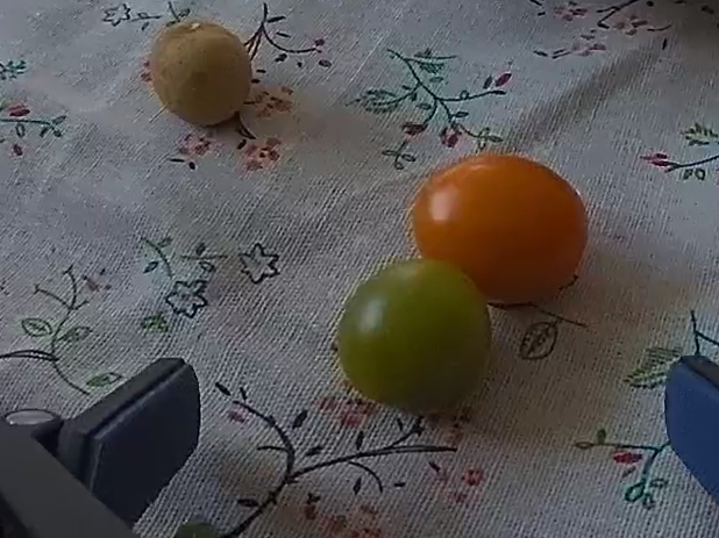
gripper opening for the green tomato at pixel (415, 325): 2.7 cm.
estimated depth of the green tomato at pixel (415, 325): 15.2 cm.
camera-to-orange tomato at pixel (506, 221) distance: 16.6 cm.
